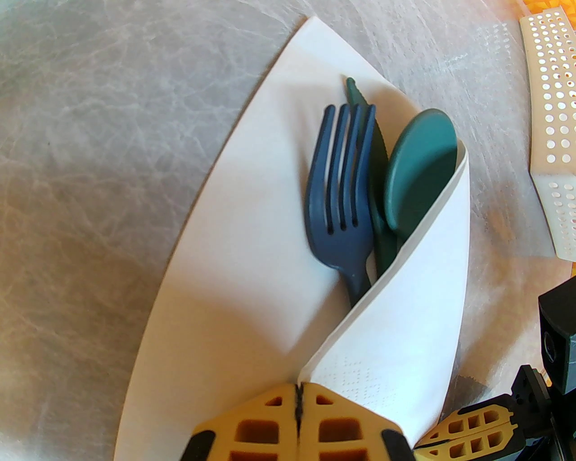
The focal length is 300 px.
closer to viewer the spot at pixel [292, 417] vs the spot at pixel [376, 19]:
The spot at pixel [292, 417].
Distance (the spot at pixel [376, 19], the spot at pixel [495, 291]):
17 cm.
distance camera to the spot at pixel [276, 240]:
8 cm.
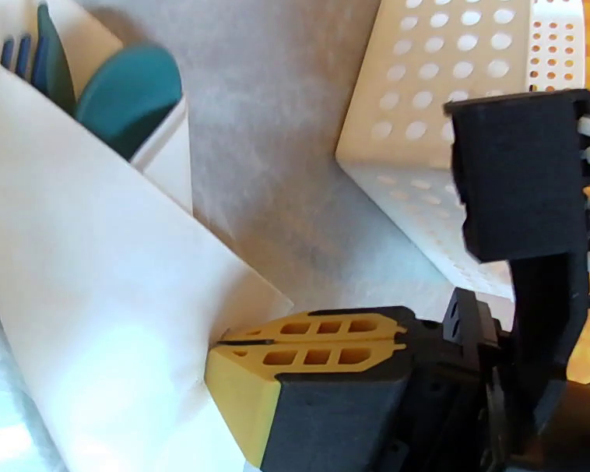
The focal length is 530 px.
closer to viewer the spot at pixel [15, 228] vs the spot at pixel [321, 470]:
The spot at pixel [15, 228].
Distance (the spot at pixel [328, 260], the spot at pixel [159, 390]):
10 cm.
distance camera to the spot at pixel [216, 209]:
17 cm.
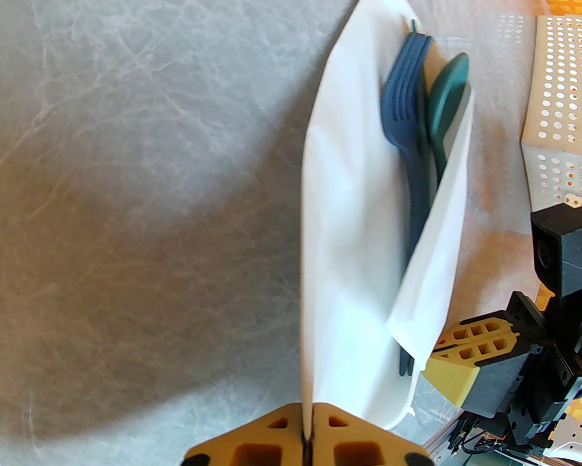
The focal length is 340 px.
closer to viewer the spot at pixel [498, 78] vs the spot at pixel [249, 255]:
The spot at pixel [249, 255].
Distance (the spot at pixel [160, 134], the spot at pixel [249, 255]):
4 cm.
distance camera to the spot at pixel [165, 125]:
8 cm.
